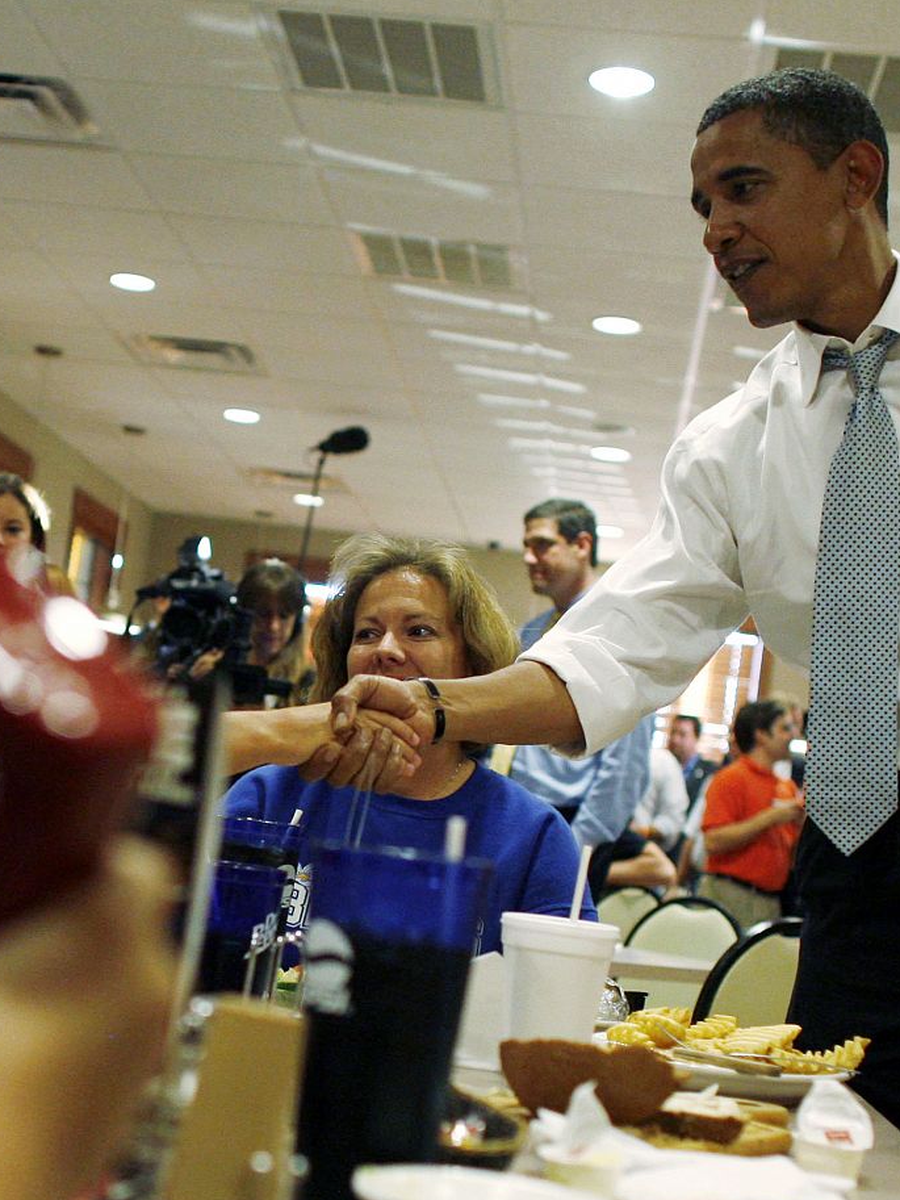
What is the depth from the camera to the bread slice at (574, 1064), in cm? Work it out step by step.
Edge pixels: (501, 1070), (678, 1085)
Actual span across the line of sight ≈ 10.0 cm
Span in the image = sqrt((678 - 501)^2 + (1085 - 1070)^2) = 178 px
Focal length ≈ 1690 px
Depth = focal length * actual span / span in the image = 1690 * 10.0 / 178 = 94.9 cm
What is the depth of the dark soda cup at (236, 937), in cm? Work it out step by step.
Edge pixels: (253, 863), (235, 994)
Actual span across the line of sight ≈ 7.9 cm
Span in the image = sqrt((253 - 235)^2 + (994 - 863)^2) = 132 px
Depth = focal length * actual span / span in the image = 1690 * 7.9 / 132 = 101.1 cm
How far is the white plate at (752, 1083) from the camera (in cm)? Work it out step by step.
Edge pixels: (674, 1069), (808, 1091)
Actual span across the line of sight ≈ 9.8 cm
Span in the image = sqrt((808 - 674)^2 + (1091 - 1069)^2) = 136 px
Depth = focal length * actual span / span in the image = 1690 * 9.8 / 136 = 121.8 cm
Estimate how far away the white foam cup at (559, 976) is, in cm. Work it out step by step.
Edge pixels: (558, 917), (558, 1039)
Actual span across the line of sight ≈ 8.0 cm
Span in the image = 1039 - 917 = 122 px
Depth = focal length * actual span / span in the image = 1690 * 8.0 / 122 = 110.8 cm
